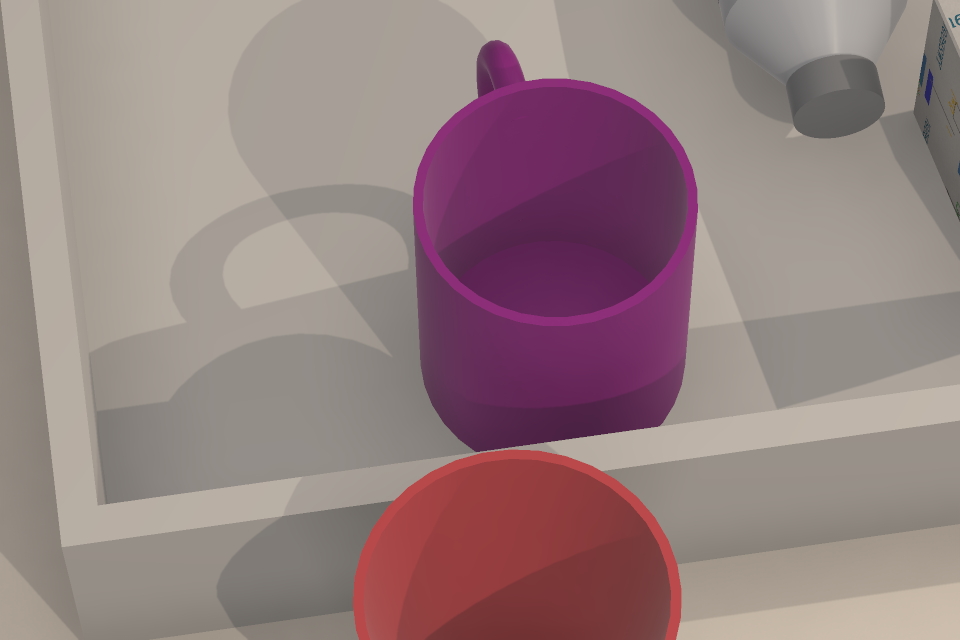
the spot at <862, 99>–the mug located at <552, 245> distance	11 centimetres.
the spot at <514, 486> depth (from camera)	112 centimetres.
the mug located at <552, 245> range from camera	126 centimetres.
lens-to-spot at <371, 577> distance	110 centimetres.
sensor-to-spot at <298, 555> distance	117 centimetres.
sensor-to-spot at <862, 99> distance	125 centimetres.
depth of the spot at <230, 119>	129 centimetres.
